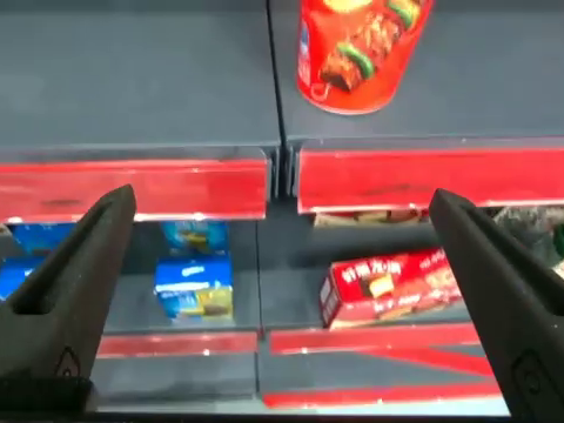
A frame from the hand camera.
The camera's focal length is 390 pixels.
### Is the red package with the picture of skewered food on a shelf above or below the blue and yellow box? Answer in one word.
Above

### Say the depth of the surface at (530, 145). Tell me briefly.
It's about 9.4 inches away.

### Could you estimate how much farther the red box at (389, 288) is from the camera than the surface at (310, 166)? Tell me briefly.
I'd say 10.8 inches.

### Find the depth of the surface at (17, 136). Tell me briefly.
It's 8.7 inches away.

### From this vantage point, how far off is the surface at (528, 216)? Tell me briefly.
21.4 inches, roughly.

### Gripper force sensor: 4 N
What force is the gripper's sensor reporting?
The gripper's force sensor reports 4 N.

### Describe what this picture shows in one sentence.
A gripper's two dark fingers frame a view of dark grey store-style shelves with red edge strips, holding a red package with food pictured on it, a red box and some blue packages.

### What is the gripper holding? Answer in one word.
Nothing

